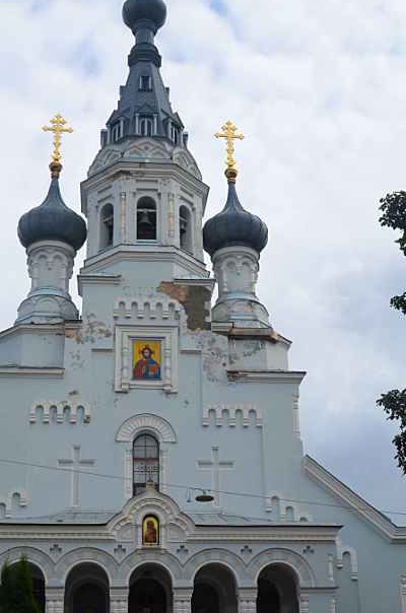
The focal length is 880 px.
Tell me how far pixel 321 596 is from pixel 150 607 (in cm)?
487

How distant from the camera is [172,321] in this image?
2722 centimetres

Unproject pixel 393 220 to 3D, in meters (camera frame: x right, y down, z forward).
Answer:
(2.82, -1.26, 13.44)

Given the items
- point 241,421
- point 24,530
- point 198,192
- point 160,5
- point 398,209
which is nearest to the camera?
point 398,209

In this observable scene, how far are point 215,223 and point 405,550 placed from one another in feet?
45.0

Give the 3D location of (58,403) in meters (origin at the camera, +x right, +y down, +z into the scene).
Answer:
(-4.25, 2.84, 25.63)

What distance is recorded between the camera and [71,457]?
25000 mm

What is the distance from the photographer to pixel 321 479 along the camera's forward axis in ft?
84.3

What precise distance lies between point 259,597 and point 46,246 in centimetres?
1417

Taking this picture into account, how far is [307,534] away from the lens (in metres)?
22.9

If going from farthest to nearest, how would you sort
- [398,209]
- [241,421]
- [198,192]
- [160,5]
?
[160,5] → [198,192] → [241,421] → [398,209]

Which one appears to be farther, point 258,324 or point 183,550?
point 258,324

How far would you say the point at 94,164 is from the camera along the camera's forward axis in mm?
31672

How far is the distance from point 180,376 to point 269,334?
3.60m

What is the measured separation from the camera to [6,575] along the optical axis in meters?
11.4

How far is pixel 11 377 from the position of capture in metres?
25.8

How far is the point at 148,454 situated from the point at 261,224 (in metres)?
11.1

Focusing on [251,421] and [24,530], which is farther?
[251,421]

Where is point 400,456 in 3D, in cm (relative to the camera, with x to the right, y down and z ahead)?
(297, 225, 1329)

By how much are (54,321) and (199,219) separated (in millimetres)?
6295

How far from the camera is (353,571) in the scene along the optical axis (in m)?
24.8

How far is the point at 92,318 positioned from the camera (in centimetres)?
2699

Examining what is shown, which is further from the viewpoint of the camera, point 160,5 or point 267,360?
point 160,5
